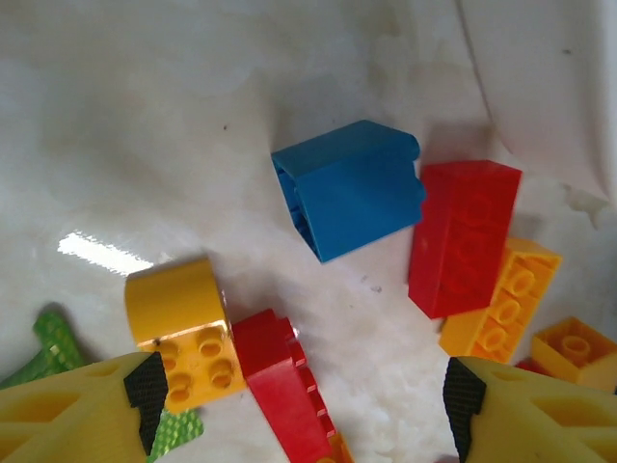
Give your best guess for how wide the larger blue lego near (x=352, y=188) is. Tell me briefly.
Answer: It measures about 4.5 centimeters.
Between the orange lego near (x=485, y=333) and the larger blue lego near (x=352, y=188), what's the distance? Tell me briefly.
Answer: Roughly 11.6 centimeters in a straight line.
Which is closer to where the photo was taken from, the orange lego near (x=485, y=333) or the larger blue lego near (x=352, y=188)? Tell me briefly.
Answer: The larger blue lego, I think.
